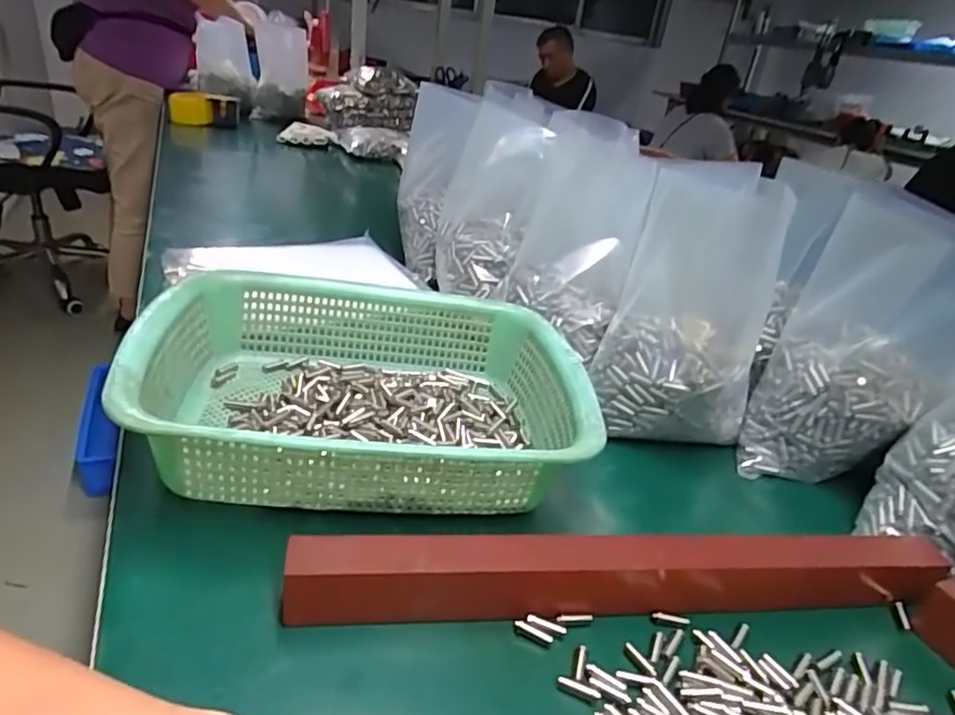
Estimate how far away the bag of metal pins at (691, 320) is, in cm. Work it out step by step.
Opposite edges: (723, 161), (655, 438)
Actual size ~ 23.6 cm
Size in pixels = sqrt((723 - 655)**2 + (438 - 161)**2) = 285 px
Focal length ~ 620 px
Distance from the camera = focal length * actual size / size in pixels = 620 * 23.6 / 285 = 51.3 cm
